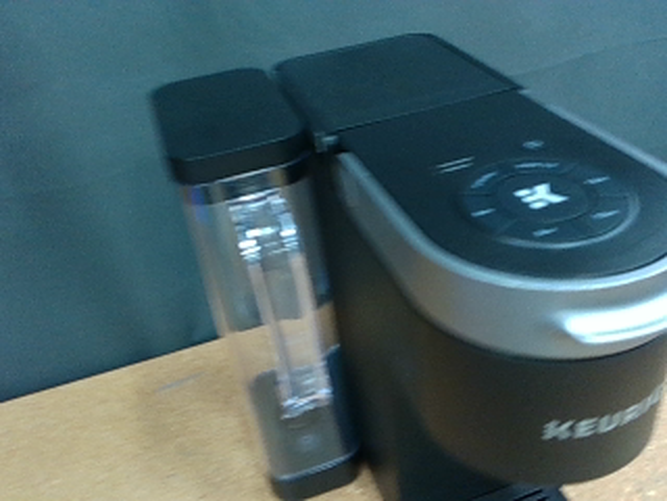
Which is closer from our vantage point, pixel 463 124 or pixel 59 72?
pixel 463 124

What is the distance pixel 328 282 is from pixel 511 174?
0.545 feet

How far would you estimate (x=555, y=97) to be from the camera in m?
0.697

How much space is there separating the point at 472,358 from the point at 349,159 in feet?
0.374

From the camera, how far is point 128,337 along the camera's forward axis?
2.115ft

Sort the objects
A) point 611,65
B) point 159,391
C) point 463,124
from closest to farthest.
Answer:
1. point 463,124
2. point 159,391
3. point 611,65

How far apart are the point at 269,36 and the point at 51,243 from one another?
269 mm

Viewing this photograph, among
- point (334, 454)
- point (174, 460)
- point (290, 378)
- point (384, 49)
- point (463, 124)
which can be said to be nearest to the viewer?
point (463, 124)

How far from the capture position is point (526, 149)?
0.296 metres

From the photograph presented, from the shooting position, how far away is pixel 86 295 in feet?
2.007

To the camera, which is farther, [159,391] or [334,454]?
[159,391]

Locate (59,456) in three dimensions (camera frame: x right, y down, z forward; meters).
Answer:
(-0.248, 0.179, 0.560)

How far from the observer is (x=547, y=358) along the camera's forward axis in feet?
0.764

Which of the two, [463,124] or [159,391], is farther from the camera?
[159,391]

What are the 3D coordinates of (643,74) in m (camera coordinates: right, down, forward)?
(0.337, -0.198, 0.725)

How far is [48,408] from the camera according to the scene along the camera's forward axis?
23.88 inches

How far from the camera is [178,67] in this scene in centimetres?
55.0

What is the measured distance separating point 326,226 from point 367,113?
0.235ft

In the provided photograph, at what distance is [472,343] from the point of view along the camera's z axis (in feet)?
0.799

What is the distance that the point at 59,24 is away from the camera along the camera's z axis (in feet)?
1.654

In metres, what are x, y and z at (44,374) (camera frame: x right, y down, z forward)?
(-0.296, 0.123, 0.636)

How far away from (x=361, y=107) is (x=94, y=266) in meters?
0.358

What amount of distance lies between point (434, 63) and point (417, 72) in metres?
0.016
